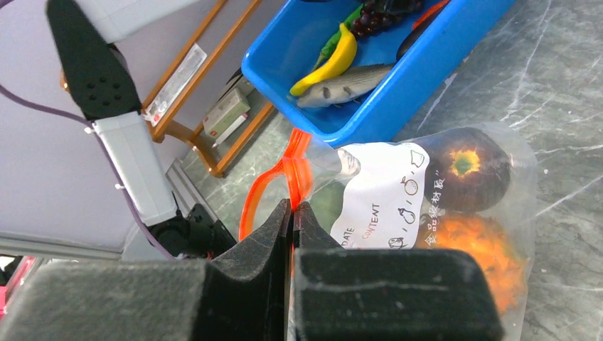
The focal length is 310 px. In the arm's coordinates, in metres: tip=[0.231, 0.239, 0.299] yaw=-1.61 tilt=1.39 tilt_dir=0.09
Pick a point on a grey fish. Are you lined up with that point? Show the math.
Grey fish: pixel (338, 90)
Going straight down, the gripper lands at: (440, 279)
Offset right in the picture ≈ -0.094 m
Offset up in the picture ≈ 0.295 m
Picture right, in the arm's axes = (cos(yaw), sin(yaw)) = (cos(-1.61), sin(-1.61)) = (-0.039, -0.999)
Picture up, in the arm's axes = (-sin(yaw), cos(yaw)) = (0.999, -0.039)
Move = offset right × picture right + offset up × picture up = -0.094 × (-0.039, -0.999) + 0.295 × (0.999, -0.039) = (0.298, 0.082) m
Goal = tip + move = (0.231, 0.239) + (0.298, 0.082) = (0.529, 0.321) m
Distance to move = √(0.298² + 0.082²) = 0.309 m
Lined up (within 0.02 m)? 0.309 ≥ 0.02, so no
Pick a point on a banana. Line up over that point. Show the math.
Banana: pixel (333, 67)
Going straight down, the gripper lands at: (440, 279)
Offset right in the picture ≈ -0.104 m
Offset up in the picture ≈ 0.359 m
Picture right, in the arm's axes = (cos(yaw), sin(yaw)) = (cos(-1.61), sin(-1.61)) = (-0.039, -0.999)
Picture up, in the arm's axes = (-sin(yaw), cos(yaw)) = (0.999, -0.039)
Move = offset right × picture right + offset up × picture up = -0.104 × (-0.039, -0.999) + 0.359 × (0.999, -0.039) = (0.363, 0.090) m
Goal = tip + move = (0.231, 0.239) + (0.363, 0.090) = (0.594, 0.329) m
Distance to move = √(0.363² + 0.090²) = 0.374 m
Lined up already (within 0.02 m)? 0.374 ≥ 0.02, so no
